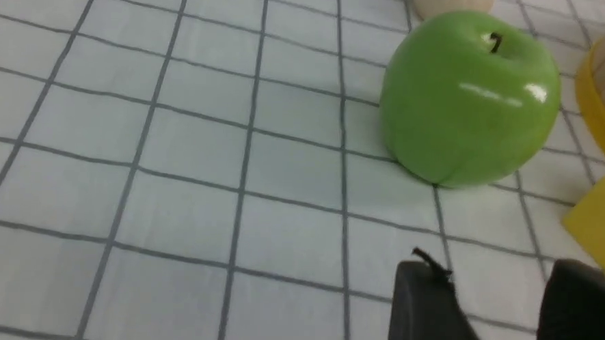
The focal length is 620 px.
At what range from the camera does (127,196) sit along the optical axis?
0.803ft

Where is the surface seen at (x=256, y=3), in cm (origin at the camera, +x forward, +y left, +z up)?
(36.9, 2.8, 10.1)

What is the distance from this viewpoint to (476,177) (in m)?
0.295

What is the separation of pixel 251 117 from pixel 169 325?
11.9cm

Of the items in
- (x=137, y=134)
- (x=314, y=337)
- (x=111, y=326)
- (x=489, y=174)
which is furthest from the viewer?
(x=489, y=174)

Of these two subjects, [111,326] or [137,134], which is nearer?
[111,326]

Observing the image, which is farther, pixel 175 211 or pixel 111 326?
pixel 175 211

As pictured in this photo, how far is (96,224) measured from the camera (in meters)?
0.232

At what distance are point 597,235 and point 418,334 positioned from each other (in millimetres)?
249

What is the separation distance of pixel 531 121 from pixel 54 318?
0.207m

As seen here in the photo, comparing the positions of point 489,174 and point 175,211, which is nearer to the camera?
point 175,211

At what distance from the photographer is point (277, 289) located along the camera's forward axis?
240 millimetres

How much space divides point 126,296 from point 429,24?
6.98 inches

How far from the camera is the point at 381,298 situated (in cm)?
25.5

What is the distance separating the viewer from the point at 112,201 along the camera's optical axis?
0.791 feet

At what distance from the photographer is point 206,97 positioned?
29.9cm

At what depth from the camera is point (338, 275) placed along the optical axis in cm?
25.5

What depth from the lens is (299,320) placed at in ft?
0.770

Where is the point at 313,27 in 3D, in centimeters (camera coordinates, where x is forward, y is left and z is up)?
(37.0, -0.7, 8.6)

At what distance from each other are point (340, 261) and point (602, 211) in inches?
5.30

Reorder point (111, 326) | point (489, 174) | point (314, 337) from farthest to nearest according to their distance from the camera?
1. point (489, 174)
2. point (314, 337)
3. point (111, 326)

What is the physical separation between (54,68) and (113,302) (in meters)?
0.125

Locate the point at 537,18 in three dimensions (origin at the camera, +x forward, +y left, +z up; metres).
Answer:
(0.469, -0.172, 0.112)
